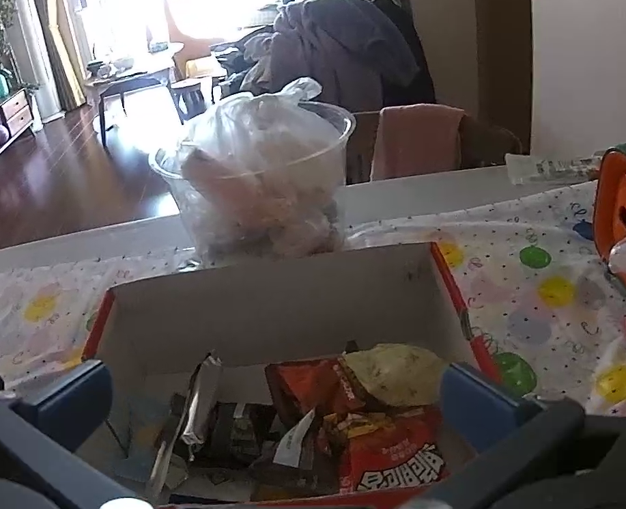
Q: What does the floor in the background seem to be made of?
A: It looks like wood.
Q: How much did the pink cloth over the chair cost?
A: The photo can't show its price.
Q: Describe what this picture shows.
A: A gripper reaches over an open box of packaged items on a table with a dotted, balloon-patterned cover, with a clear tub holding a plastic bag behind it and a sunlit room beyond.
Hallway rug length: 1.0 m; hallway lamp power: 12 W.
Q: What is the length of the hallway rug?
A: 1.0 m
Q: Kindly provide the distance between the surface at [325, 242] and the red printed chip bag at [389, 455].
A: The actual distance between the surface at [325, 242] and the red printed chip bag at [389, 455] is close to 30 centimetres.
Q: When you look at this picture and think about how far things are from the camera, which would you say is nearer, the surface at [103, 208] or the red printed chip bag at [389, 455]?
A: Between the surface at [103, 208] and the red printed chip bag at [389, 455], the one that comes first in depth is the red printed chip bag at [389, 455].
